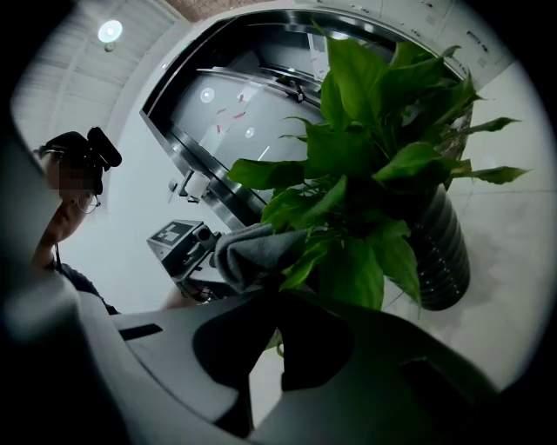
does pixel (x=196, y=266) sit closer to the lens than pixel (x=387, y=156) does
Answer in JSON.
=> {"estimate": true}
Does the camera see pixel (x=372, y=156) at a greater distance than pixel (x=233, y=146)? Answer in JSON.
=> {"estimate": false}
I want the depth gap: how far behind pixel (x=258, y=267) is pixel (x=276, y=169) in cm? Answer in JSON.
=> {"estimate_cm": 11.0}
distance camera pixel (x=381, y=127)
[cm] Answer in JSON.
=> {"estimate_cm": 15.1}
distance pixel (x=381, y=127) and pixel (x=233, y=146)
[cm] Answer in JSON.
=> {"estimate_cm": 96.2}
